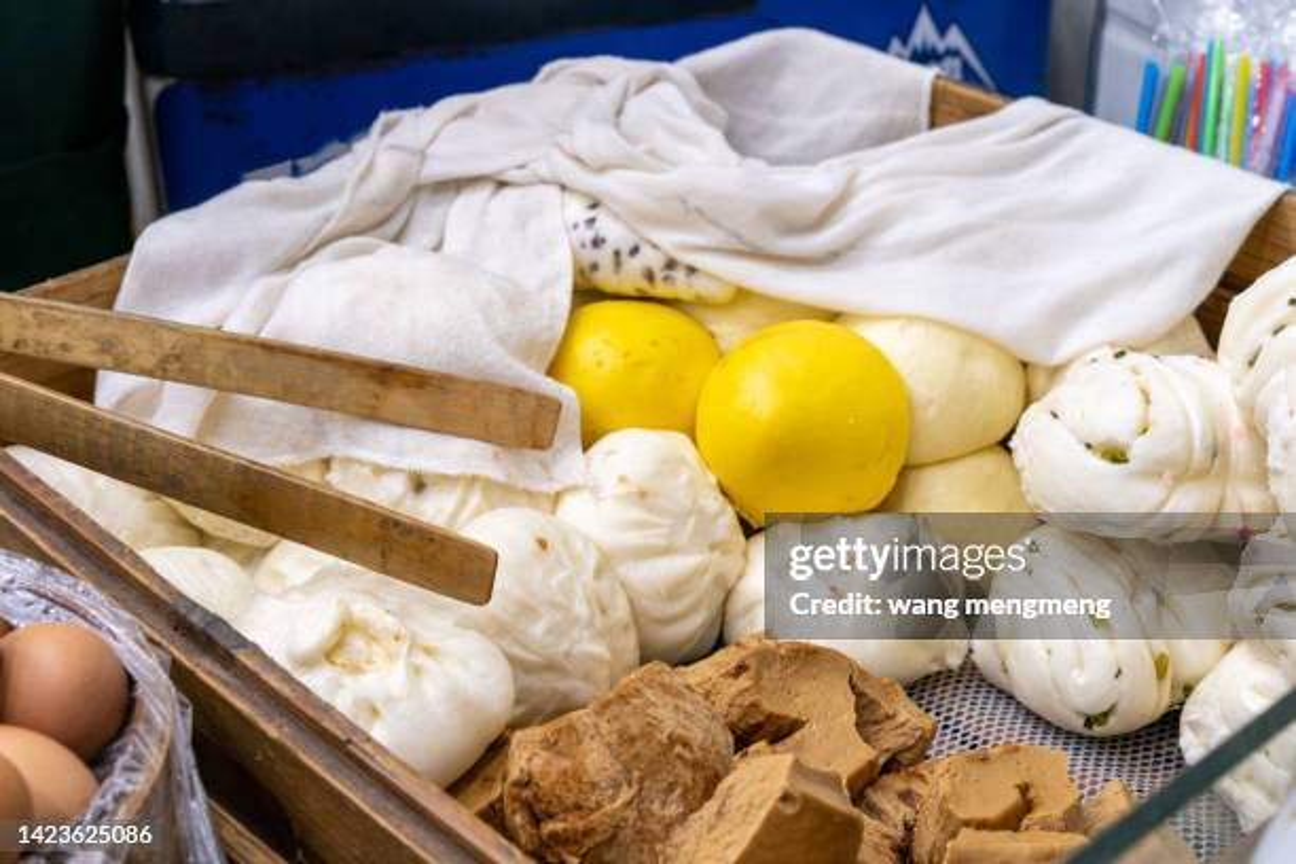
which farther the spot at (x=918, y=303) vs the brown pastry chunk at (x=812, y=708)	the spot at (x=918, y=303)
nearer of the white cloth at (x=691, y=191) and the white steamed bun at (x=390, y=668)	the white steamed bun
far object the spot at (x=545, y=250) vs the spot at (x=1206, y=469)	the spot at (x=545, y=250)
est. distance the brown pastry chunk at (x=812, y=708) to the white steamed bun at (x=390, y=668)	15.7 centimeters
